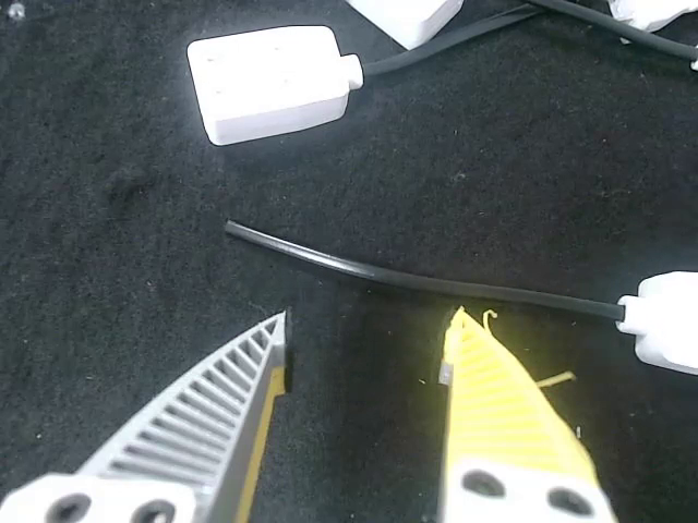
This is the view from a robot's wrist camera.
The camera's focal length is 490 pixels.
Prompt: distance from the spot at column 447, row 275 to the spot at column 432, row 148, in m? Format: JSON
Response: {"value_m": 0.044}

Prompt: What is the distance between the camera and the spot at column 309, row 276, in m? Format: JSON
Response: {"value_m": 0.163}

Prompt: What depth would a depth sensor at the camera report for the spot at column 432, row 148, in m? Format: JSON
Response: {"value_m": 0.172}

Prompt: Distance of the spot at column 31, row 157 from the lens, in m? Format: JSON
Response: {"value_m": 0.172}

